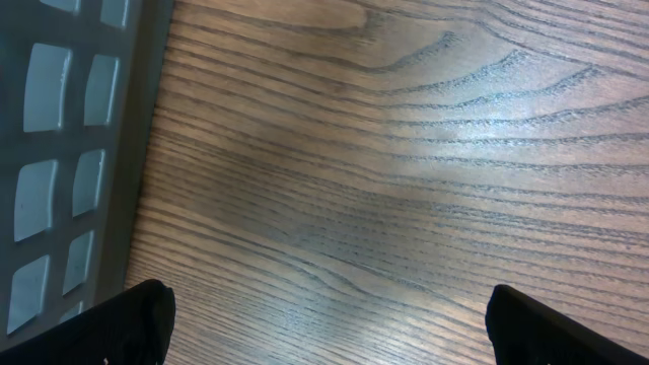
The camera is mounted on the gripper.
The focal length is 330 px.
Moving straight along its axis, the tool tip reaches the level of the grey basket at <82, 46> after 1.8 in.
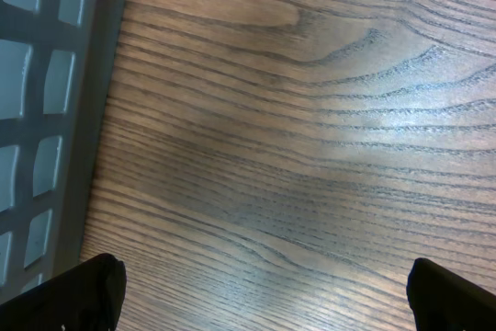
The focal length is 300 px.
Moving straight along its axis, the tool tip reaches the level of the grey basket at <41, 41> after 1.7 in.
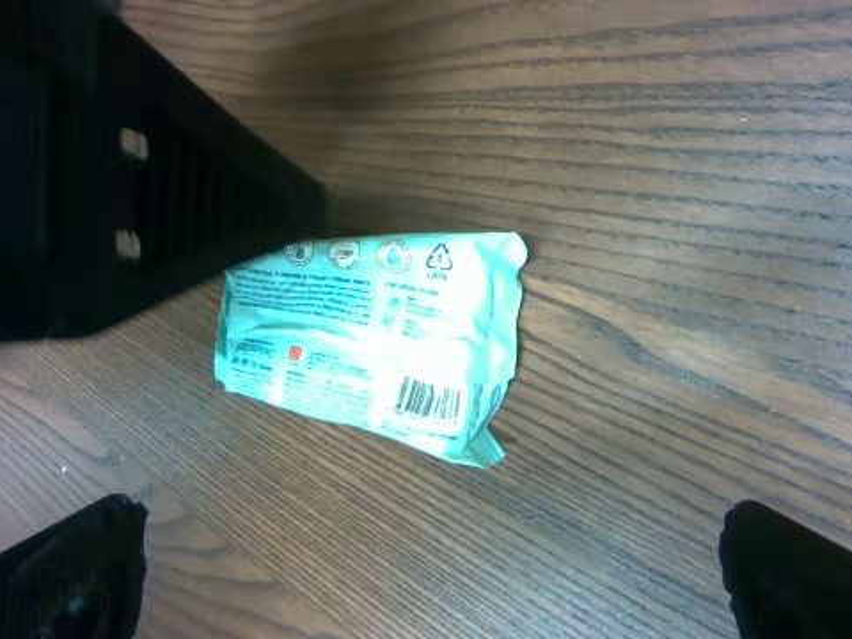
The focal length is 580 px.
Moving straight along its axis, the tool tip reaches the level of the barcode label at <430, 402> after 4.0 in.
